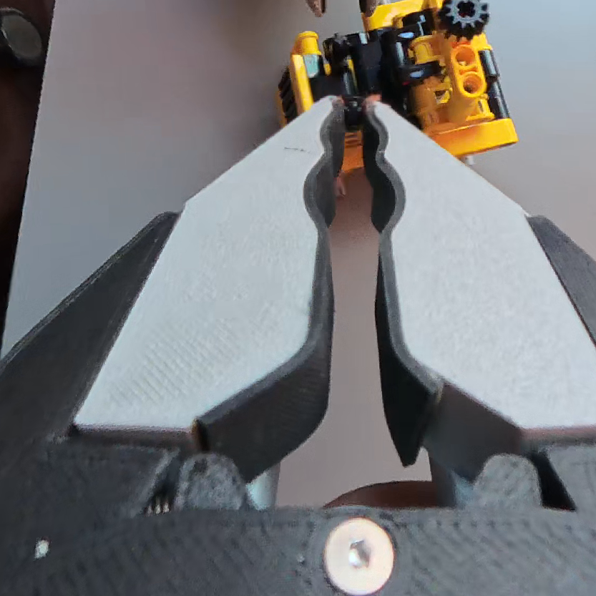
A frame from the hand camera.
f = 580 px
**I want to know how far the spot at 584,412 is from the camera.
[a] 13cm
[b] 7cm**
b

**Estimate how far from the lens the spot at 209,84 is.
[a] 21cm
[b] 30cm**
a

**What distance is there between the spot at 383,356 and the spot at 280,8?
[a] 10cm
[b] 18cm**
b

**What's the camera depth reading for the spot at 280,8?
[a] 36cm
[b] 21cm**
b

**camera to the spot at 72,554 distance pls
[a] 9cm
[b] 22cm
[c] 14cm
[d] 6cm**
d

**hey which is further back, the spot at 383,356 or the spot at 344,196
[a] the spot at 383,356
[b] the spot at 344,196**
b

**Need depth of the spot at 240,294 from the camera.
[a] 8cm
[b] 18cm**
a

